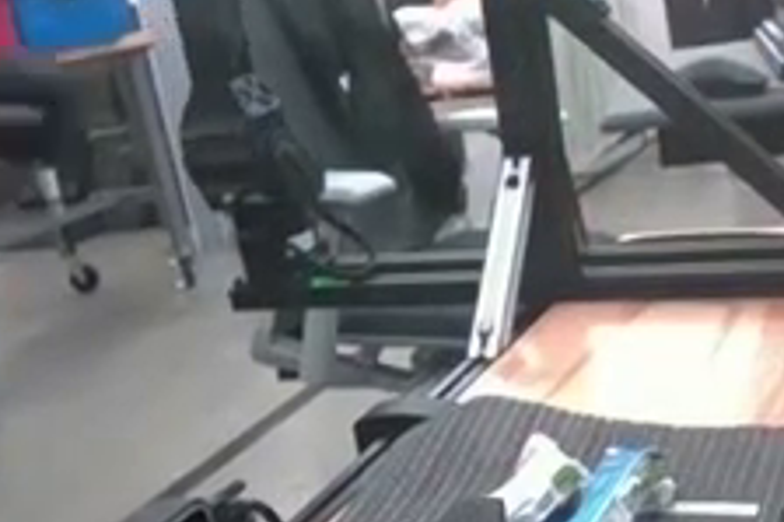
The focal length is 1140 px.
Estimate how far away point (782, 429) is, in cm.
57.0
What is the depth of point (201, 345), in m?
3.495
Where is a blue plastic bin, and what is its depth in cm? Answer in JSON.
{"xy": [78, 12], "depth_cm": 347.9}
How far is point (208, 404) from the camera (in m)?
3.002
